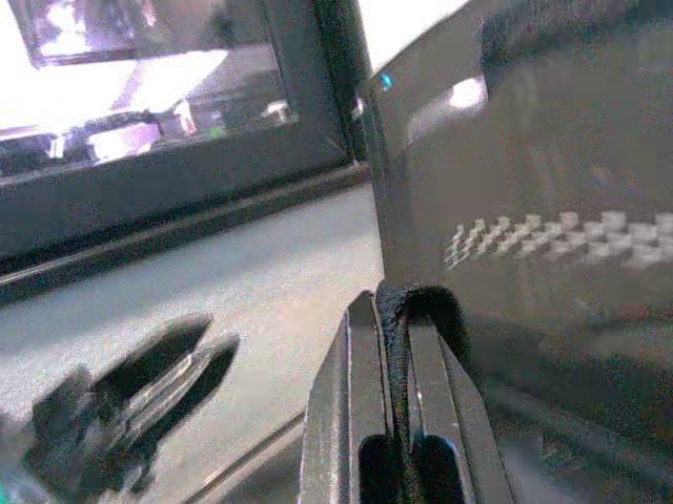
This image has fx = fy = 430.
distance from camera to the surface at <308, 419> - 8 centimeters
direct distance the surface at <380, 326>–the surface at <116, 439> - 17 centimeters
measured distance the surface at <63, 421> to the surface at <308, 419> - 18 centimeters
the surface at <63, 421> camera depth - 20 centimeters
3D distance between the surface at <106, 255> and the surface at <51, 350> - 10 centimeters
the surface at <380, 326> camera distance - 9 centimeters
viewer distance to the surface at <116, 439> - 20 centimeters
